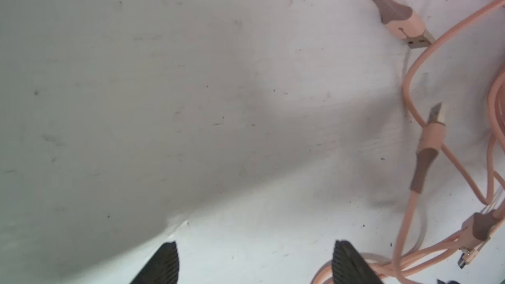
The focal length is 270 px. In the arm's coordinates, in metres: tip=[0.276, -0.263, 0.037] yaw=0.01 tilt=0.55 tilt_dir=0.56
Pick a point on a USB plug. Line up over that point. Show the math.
USB plug: at (412, 34)
Going straight down, the gripper lands at: (229, 215)
Offset right in the image ≈ 0.096 m
Offset up in the image ≈ 0.074 m
Image right, in the arm's axes = (cos(yaw), sin(yaw)) = (cos(0.01), sin(0.01)) = (1.000, 0.010)
Image up, in the arm's axes = (-sin(yaw), cos(yaw)) = (-0.010, 1.000)
Move = offset right × image right + offset up × image up = 0.096 × (1.000, 0.010) + 0.074 × (-0.010, 1.000) = (0.095, 0.075) m
Goal = tip + move = (0.276, -0.263) + (0.095, 0.075) = (0.371, -0.188) m
Distance to move = √(0.095² + 0.075²) = 0.121 m
Lined up before moving (within 0.02 m)? 0.121 ≥ 0.02, so no
